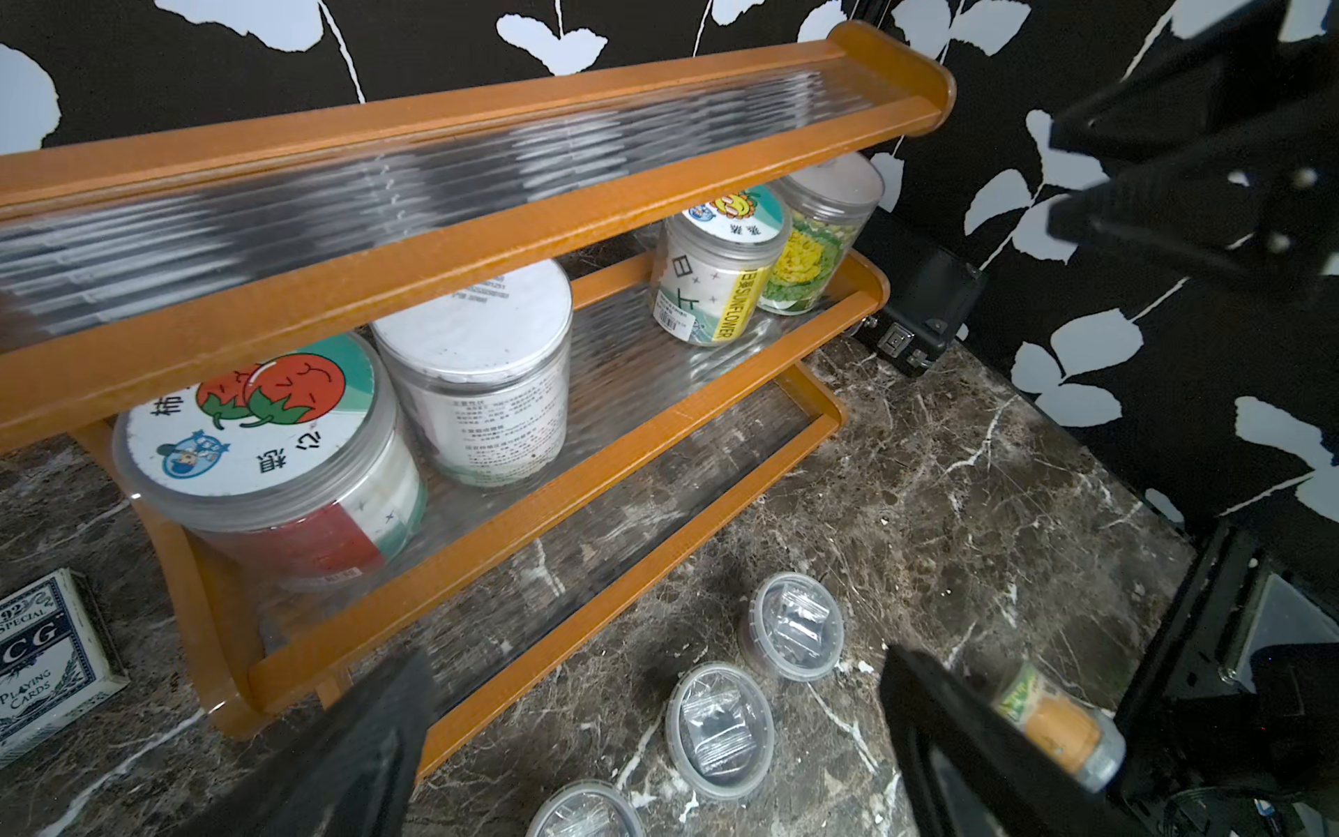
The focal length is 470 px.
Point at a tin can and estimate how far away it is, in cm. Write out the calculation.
Pixel: (722, 242)
Edges: (661, 233), (766, 283)
Size in pixels = √((766 − 661)² + (283 − 233)²) = 116 px
Real size ≈ 7.6 cm
Distance = focal length × real size ÷ size in pixels = 470 × 7.6 ÷ 116 = 30.8 cm
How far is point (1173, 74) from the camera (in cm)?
20.9
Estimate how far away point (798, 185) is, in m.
0.311
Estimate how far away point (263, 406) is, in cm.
17.0
